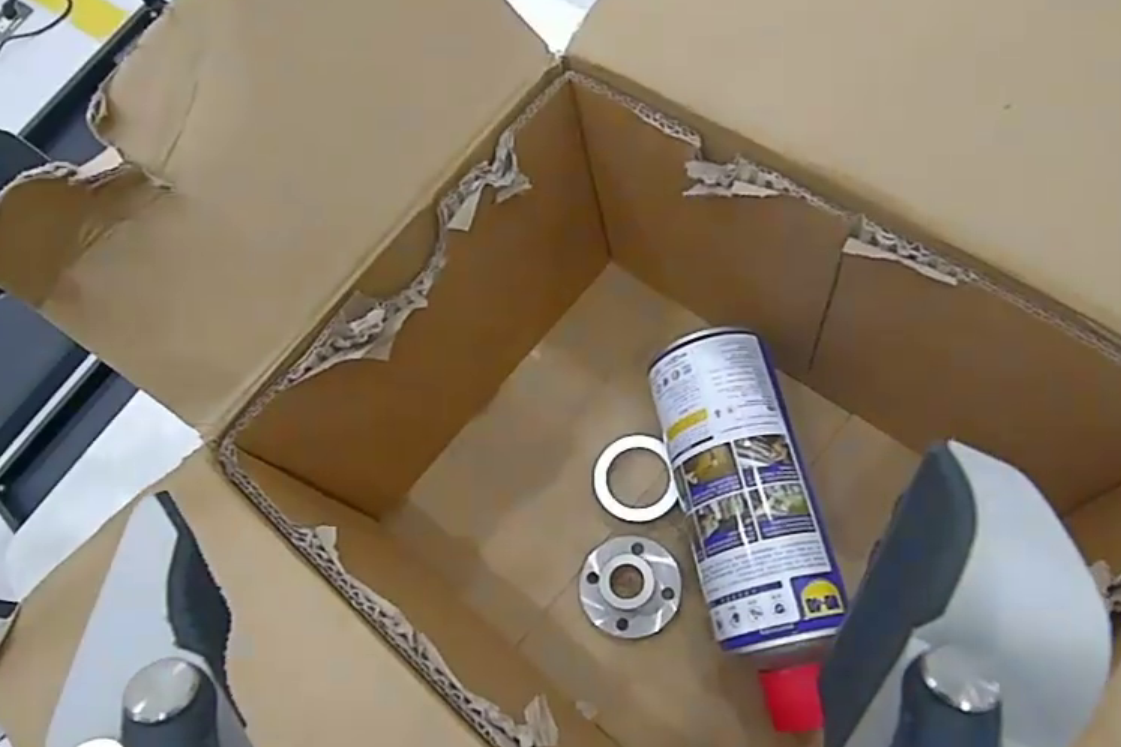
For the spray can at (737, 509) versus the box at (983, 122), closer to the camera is the box.
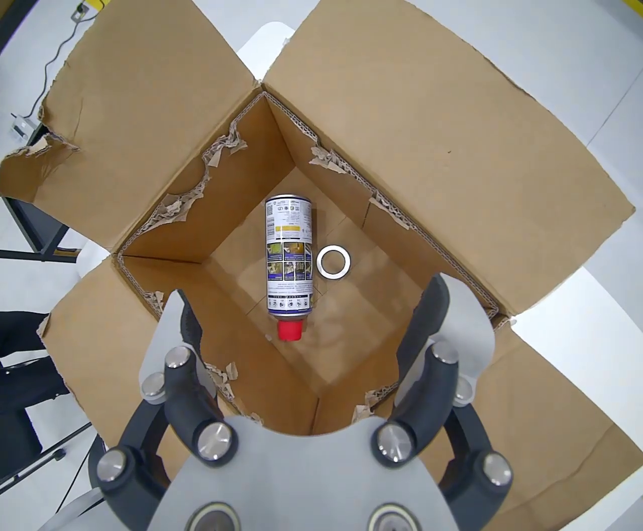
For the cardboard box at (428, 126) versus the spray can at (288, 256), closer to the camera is the cardboard box.
